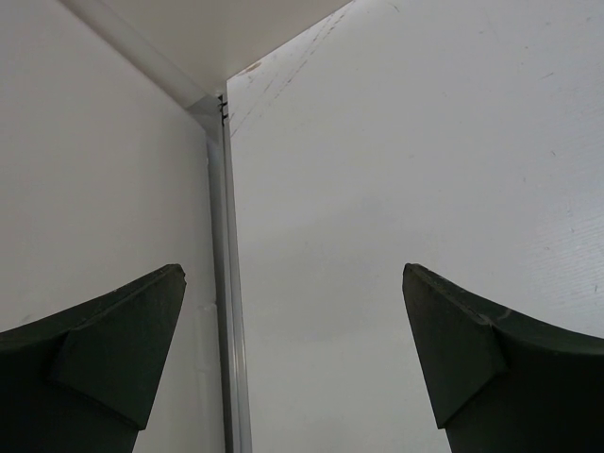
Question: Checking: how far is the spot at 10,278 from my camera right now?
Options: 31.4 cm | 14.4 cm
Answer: 31.4 cm

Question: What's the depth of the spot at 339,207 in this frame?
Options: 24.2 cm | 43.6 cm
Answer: 43.6 cm

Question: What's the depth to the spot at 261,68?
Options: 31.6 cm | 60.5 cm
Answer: 60.5 cm

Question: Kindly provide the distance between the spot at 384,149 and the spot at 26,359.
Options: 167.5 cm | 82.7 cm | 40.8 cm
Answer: 40.8 cm

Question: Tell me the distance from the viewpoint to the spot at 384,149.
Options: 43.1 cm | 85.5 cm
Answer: 43.1 cm

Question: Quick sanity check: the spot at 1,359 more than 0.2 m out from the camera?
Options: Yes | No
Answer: No

